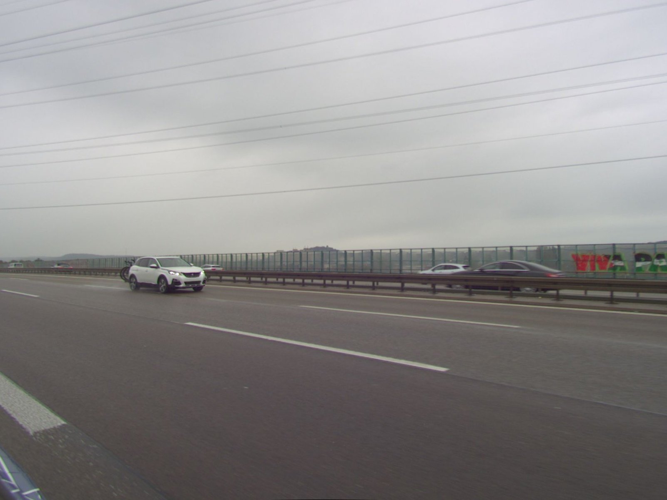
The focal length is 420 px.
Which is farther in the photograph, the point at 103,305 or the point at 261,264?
the point at 261,264

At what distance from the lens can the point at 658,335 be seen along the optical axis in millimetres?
6932

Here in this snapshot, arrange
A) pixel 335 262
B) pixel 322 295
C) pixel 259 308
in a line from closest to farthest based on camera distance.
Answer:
pixel 259 308 → pixel 322 295 → pixel 335 262

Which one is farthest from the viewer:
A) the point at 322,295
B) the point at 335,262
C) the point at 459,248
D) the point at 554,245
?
the point at 335,262

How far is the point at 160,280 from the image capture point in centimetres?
1902

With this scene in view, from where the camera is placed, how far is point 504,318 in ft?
29.4

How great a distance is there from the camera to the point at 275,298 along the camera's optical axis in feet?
46.6

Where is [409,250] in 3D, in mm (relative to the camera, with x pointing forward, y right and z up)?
(38468, 7018, -23)

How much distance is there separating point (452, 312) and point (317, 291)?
7800 mm

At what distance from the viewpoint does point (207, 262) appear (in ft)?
197

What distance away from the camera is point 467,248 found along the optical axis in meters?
34.9

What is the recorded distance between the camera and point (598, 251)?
28.9m

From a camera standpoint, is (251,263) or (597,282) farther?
(251,263)

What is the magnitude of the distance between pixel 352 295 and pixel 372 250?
26.4 m

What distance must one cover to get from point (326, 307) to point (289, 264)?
37.5 meters

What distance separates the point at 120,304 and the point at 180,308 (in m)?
2.98

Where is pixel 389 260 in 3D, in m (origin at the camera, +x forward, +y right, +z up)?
(39.75, 5.34, -1.00)

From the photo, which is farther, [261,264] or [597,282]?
[261,264]

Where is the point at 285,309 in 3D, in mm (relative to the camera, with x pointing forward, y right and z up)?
(10940, -1272, -1536)

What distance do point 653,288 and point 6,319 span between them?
16233 millimetres

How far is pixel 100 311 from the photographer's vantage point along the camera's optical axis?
11.4 m

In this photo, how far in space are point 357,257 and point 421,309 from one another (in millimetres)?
32109

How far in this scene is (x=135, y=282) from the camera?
18.9 m
